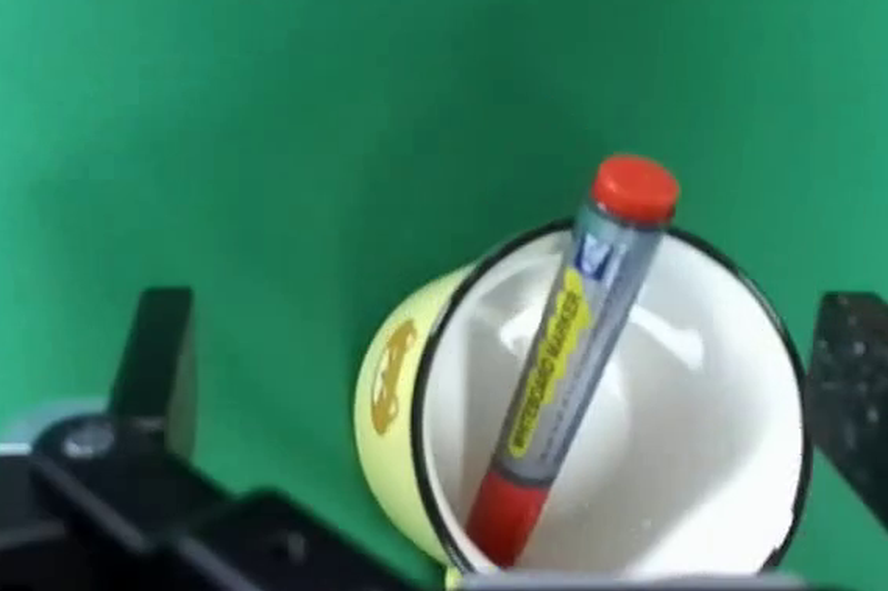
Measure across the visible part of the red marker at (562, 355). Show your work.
Real size ≈ 1.7 cm
Opposite edges: (535, 343), (603, 373)
Size in the image = √((603 − 535)² + (373 − 343)²) = 74 px
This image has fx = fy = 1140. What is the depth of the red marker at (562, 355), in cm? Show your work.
Distance = focal length × real size / size in the image = 1140 × 1.7 / 74 = 26.2 cm
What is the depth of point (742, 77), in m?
0.368
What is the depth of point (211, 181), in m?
0.334
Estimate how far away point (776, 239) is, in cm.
36.1
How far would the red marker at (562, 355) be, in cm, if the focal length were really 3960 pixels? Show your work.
Distance = focal length × real size / size in the image = 3960 × 1.7 / 74 = 91.0 cm
